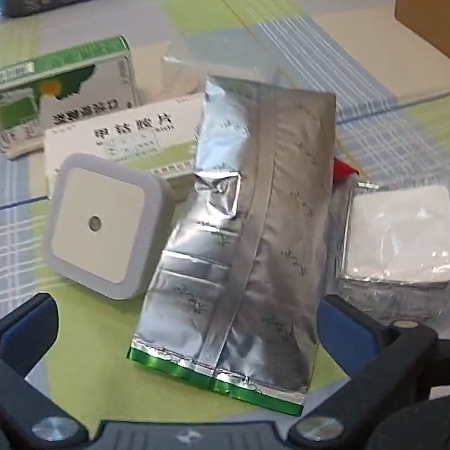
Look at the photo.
What's the silver foil pouch's width?
a) 15.1cm
b) 31.2cm
c) 64.7cm
d) 7.3cm
Answer: d
In this picture, how far from the camera is the square night light?
a) 41.0cm
b) 21.8cm
Answer: b
